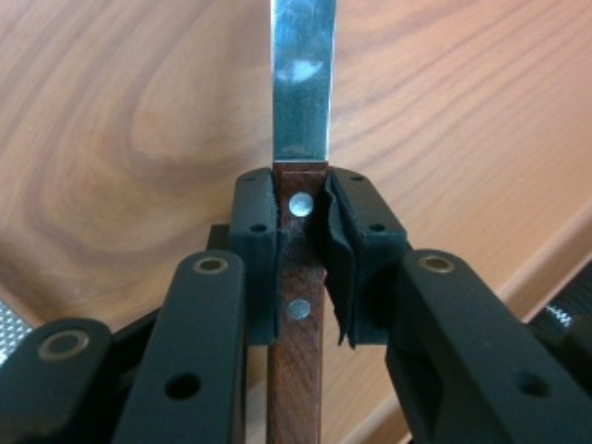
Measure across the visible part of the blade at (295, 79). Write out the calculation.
Actual size ~ 1.3 cm
Edges: (273, 79), (331, 79)
Apparent size = 331 - 273 = 58 px
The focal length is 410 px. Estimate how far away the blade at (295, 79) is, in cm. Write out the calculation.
Depth = focal length * actual size / apparent size = 410 * 1.3 / 58 = 9.2 cm
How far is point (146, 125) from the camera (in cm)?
11.4
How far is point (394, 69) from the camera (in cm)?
13.8
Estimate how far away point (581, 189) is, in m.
0.180
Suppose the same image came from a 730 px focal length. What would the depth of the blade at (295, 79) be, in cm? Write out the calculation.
Depth = focal length * actual size / apparent size = 730 * 1.3 / 58 = 16.4 cm
